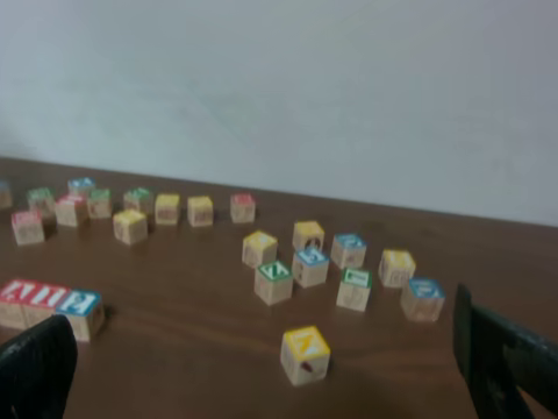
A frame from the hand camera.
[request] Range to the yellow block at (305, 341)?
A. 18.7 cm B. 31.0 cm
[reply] B.
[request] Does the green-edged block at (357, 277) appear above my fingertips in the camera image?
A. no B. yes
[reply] B.
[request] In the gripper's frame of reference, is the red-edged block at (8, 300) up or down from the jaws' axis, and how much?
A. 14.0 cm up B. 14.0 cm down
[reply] B.
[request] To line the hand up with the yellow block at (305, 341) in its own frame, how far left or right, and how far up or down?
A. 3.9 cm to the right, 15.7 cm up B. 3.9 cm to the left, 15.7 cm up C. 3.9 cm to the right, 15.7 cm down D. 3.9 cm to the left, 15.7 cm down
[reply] C.
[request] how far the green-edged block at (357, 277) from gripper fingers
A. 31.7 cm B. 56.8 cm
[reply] A.
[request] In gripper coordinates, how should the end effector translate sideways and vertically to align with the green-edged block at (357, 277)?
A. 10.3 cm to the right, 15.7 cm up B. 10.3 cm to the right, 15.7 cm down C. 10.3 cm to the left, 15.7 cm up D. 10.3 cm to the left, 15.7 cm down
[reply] B.
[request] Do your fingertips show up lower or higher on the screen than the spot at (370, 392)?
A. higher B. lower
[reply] A.
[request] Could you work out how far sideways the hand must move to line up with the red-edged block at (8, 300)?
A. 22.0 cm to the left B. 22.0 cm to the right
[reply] A.
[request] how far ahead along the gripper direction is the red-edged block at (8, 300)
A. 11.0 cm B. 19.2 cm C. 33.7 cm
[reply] B.
